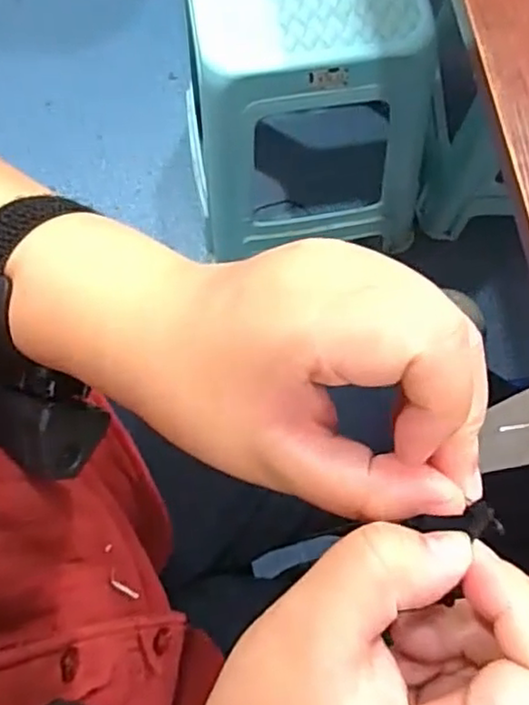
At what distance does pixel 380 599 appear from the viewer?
0.162 m

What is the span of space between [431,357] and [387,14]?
62.3 centimetres

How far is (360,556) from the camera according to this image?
16.7cm

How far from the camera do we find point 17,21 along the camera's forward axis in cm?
128.2

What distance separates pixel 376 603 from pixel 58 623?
18.4 cm

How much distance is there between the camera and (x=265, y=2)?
0.655 m

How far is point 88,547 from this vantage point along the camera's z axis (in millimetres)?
318

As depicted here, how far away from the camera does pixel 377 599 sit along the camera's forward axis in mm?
162

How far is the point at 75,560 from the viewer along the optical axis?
31.6cm

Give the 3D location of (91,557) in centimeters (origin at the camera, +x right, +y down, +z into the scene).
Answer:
(-7.9, 9.5, 32.1)

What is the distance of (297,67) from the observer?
0.637 metres

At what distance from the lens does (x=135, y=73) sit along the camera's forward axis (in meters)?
1.210

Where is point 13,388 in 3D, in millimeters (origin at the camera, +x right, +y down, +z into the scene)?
(-98, 13, 269)

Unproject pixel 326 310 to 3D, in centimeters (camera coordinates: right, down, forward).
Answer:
(1.6, -1.1, 15.7)
